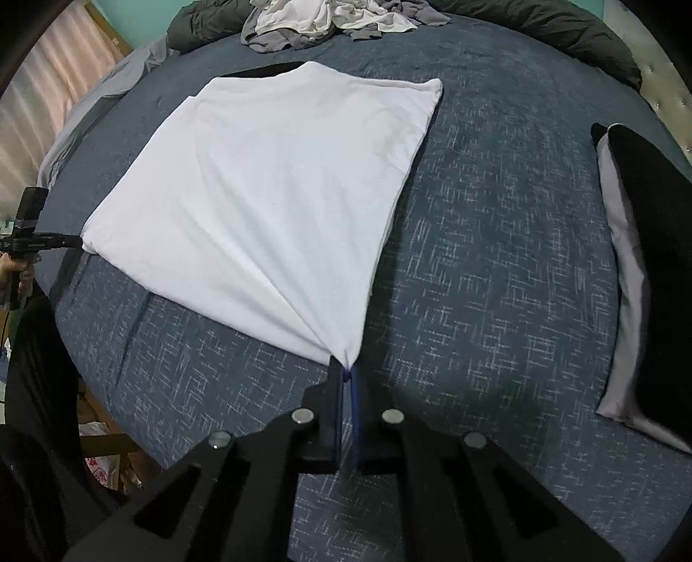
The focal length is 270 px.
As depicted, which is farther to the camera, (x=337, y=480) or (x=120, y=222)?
(x=120, y=222)

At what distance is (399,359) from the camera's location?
150 millimetres

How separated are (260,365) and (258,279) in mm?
58

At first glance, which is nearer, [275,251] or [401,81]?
[275,251]

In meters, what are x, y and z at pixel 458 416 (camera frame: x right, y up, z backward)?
(0.064, -0.068, -0.129)

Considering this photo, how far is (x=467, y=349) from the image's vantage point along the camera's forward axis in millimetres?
143

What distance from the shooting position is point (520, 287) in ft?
0.49

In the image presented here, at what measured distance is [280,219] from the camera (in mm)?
193

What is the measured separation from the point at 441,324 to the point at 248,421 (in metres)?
0.14

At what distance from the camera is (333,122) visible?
0.23 metres

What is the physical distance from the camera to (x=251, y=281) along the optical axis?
0.582 ft

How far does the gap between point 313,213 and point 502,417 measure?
0.19 meters

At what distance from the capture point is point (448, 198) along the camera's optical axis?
0.610ft

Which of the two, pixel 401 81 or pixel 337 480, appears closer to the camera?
pixel 337 480

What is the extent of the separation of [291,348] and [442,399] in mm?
95

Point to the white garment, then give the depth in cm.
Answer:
[277, 207], 19.8 cm

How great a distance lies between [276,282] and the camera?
0.17m

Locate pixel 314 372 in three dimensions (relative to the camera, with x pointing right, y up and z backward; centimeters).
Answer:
(-1.8, -4.6, -15.6)
